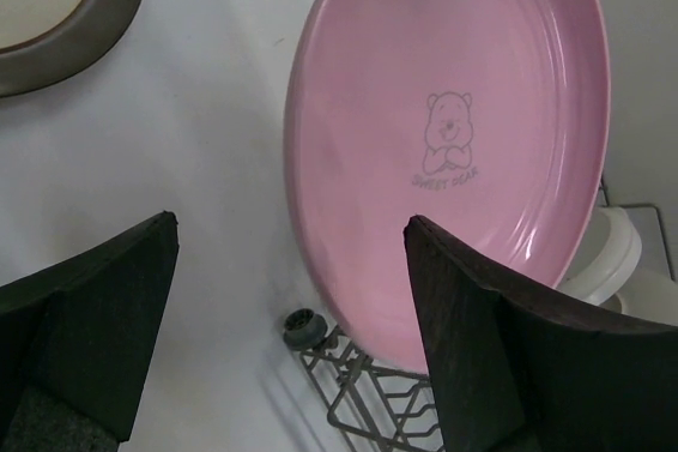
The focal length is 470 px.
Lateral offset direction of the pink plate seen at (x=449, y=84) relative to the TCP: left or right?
right
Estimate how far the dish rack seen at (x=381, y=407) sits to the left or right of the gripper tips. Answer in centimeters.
right: 7.8
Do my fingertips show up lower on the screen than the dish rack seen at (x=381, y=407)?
no
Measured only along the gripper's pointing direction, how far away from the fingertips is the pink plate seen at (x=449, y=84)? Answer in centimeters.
8.1
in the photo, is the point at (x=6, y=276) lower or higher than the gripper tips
lower
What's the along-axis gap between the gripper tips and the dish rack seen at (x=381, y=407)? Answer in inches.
1.3
